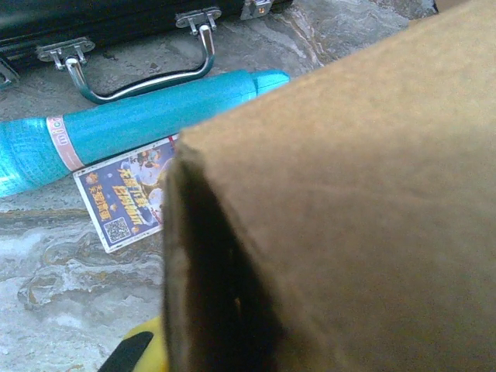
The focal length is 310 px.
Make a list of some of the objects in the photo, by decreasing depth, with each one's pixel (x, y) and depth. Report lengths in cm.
1. printed card: [123, 196]; 20.9 cm
2. black case: [25, 25]; 17.3 cm

